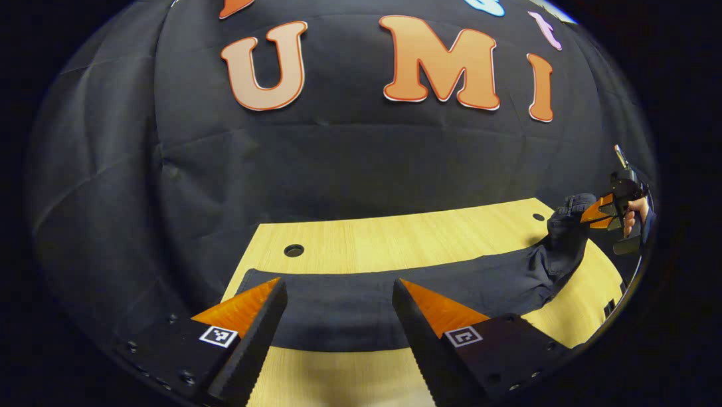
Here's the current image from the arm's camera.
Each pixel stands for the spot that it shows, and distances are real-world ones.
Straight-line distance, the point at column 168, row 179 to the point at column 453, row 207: 1028 millimetres.
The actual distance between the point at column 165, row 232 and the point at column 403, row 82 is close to 926 millimetres.
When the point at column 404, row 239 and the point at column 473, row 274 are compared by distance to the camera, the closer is the point at column 473, row 274.
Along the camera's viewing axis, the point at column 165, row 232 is 486 millimetres out.
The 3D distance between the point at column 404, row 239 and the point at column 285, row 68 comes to 645 millimetres.
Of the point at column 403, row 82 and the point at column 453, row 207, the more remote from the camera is the point at column 453, row 207.
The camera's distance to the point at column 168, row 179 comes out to 500 millimetres.
